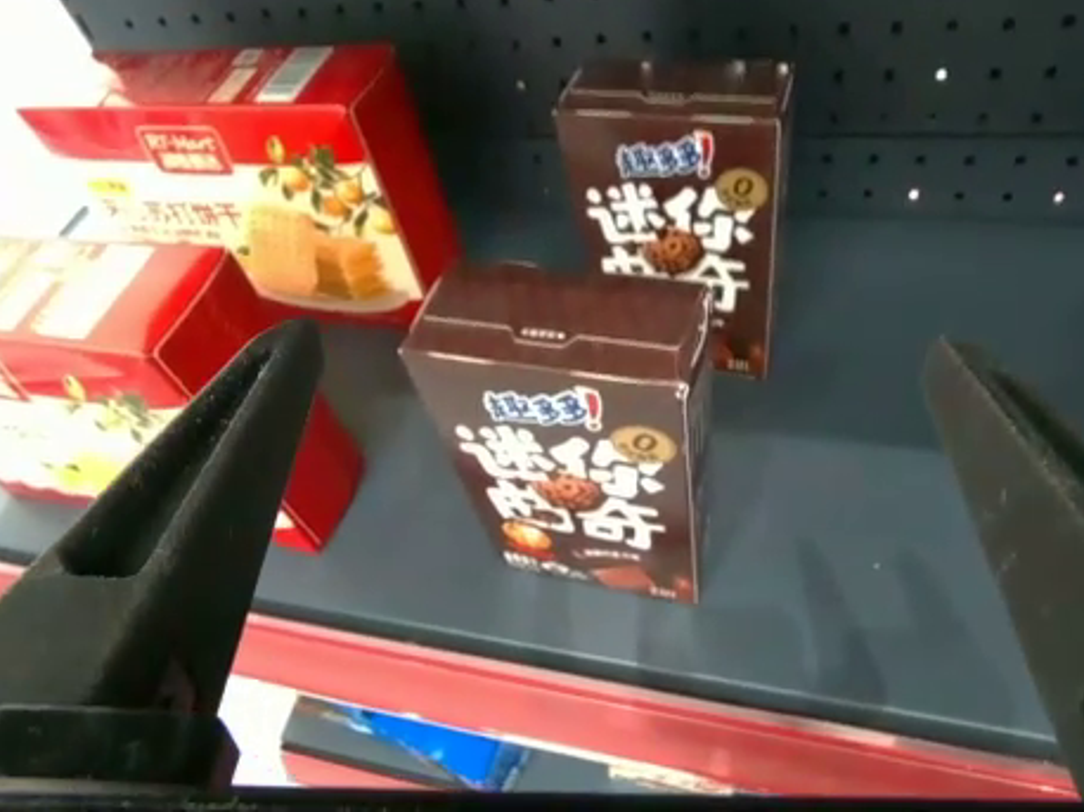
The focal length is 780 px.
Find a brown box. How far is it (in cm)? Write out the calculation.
Pixel: (573, 434)
Edge pixels: (436, 424), (696, 440)
Apparent size = √((696 - 436)² + (440 - 424)²) = 260 px
Actual size ≈ 8.7 cm
Depth = focal length × actual size / apparent size = 780 × 8.7 / 260 = 26.1 cm
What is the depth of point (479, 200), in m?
0.51
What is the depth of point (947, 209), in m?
0.45
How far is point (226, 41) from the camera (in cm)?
46.1
